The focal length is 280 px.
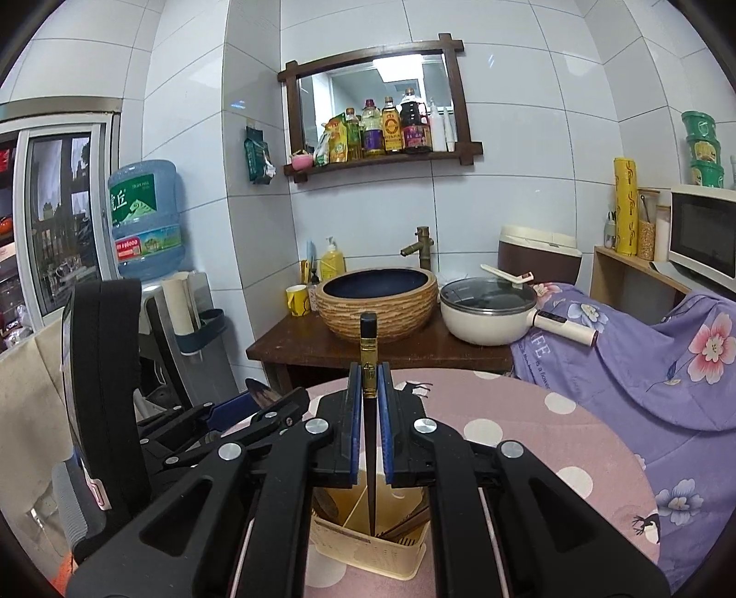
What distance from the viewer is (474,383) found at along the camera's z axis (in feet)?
1.883

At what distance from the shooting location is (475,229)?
1016 millimetres

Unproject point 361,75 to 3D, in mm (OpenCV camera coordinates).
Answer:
(-23, -923, 914)

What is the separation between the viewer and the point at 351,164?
0.968m

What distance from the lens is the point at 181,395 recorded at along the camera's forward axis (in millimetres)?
742

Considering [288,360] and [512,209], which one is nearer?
[288,360]

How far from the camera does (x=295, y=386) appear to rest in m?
0.896

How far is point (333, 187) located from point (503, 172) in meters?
0.679

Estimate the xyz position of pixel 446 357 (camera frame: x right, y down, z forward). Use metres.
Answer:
(0.203, 0.156, 0.697)

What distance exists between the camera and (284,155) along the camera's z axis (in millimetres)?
1069

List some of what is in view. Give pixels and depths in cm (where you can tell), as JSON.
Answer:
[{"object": "single black chopstick", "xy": [369, 368], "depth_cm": 12.1}, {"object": "caddy", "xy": [368, 547]}]

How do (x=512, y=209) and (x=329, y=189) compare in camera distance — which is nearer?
(x=512, y=209)

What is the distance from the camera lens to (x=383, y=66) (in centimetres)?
87.9

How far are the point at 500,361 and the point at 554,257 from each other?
39.2 cm

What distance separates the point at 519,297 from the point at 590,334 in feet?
0.751

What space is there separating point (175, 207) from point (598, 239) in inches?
64.22

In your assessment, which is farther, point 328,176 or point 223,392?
point 328,176

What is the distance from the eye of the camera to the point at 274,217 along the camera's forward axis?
1040 mm
